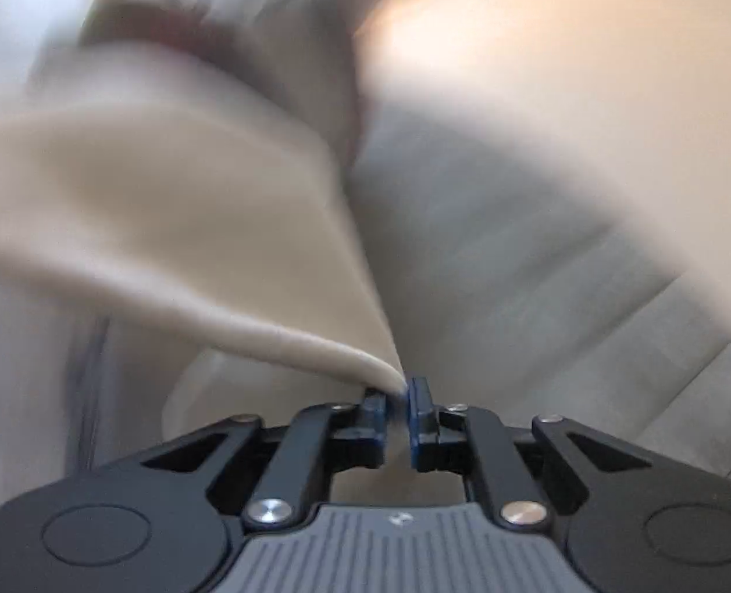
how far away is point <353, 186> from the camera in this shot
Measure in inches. ~32.5 in
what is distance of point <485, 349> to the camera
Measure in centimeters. ~53.5 cm
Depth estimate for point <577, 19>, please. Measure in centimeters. ~101.2 cm
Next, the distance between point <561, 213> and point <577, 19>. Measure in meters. ~0.875 m
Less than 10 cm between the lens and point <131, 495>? yes
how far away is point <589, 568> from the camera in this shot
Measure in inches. ~1.6 in
